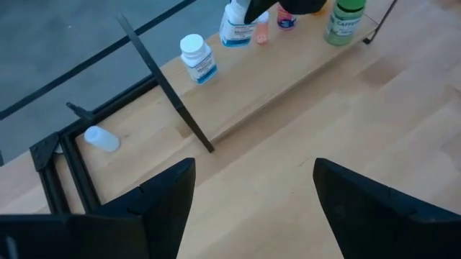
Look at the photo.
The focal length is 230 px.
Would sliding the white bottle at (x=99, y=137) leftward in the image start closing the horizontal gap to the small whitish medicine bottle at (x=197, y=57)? no
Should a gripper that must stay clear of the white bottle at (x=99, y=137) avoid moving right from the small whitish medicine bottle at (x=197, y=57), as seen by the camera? no
